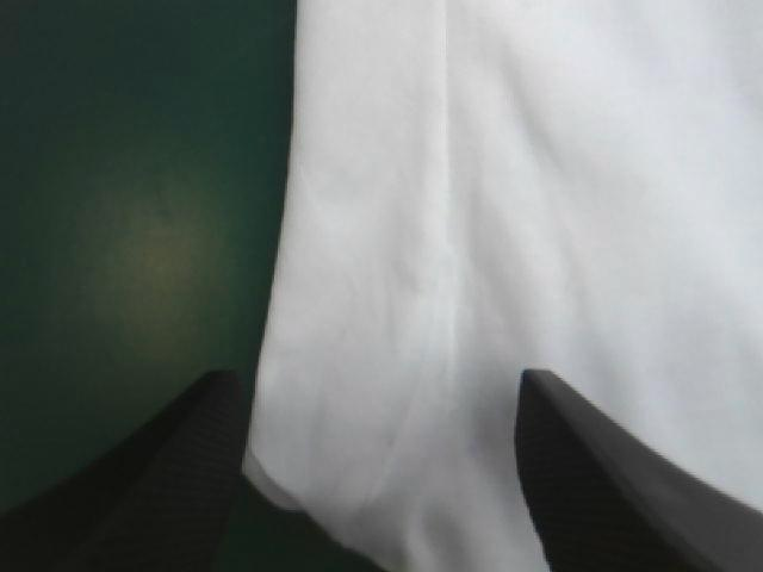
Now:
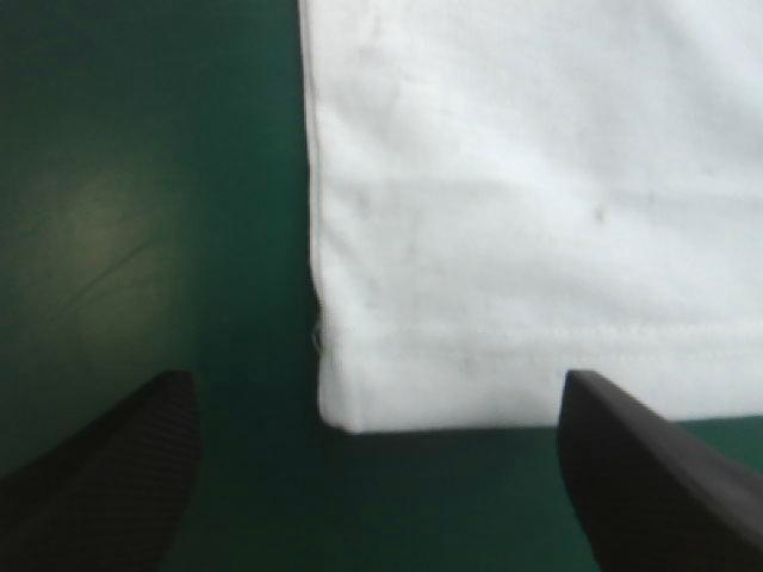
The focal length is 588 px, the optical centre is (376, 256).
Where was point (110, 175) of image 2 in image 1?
out of view
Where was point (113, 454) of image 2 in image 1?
on the gripper
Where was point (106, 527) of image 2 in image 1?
on the gripper
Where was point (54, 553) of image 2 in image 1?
on the gripper
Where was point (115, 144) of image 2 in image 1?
out of view
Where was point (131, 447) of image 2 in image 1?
on the gripper
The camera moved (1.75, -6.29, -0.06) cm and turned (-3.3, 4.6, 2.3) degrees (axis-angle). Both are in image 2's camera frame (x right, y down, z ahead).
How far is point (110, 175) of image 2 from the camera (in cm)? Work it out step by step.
Same point in image 1: out of view, so can't triangulate
Estimated depth ~ 13.8 cm
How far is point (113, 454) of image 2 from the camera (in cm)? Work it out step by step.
Same point in image 1: it moves with the camera, so can't triangulate
Estimated depth ~ 8.6 cm
